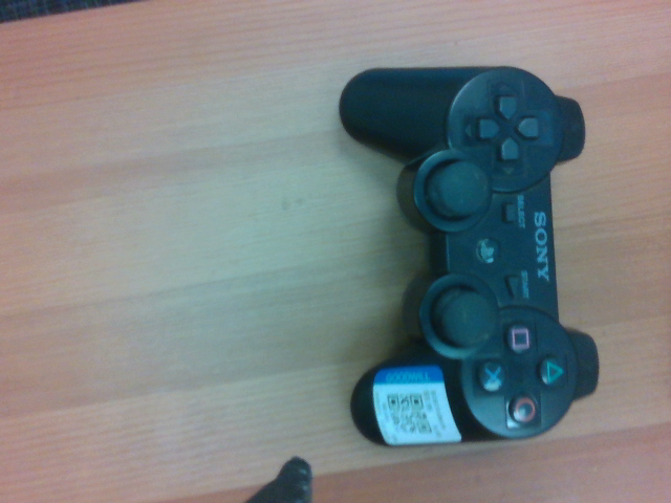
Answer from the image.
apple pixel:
No apple in this image.
nearer to lens (the gamepad @ (486, 253) / the point at (330, 191)):
The gamepad @ (486, 253).
